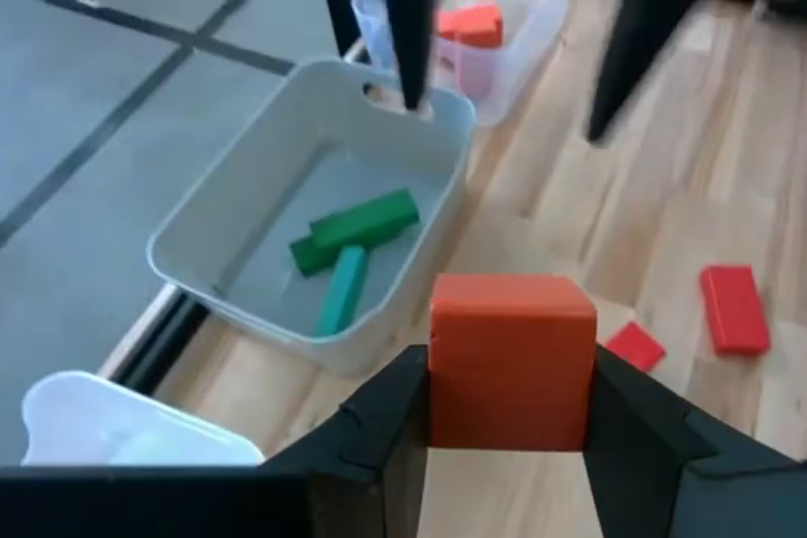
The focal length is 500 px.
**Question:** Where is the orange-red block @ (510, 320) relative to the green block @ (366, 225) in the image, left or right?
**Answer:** Right

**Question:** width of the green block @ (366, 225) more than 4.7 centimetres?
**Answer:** No

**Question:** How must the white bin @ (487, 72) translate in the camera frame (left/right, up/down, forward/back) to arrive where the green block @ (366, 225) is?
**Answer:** 8.6 centimetres to the left, 11.8 centimetres down, 2.5 centimetres back

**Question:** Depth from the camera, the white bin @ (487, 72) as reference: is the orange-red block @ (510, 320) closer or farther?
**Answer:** Closer

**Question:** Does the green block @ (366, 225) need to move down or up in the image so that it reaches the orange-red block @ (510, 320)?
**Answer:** Down

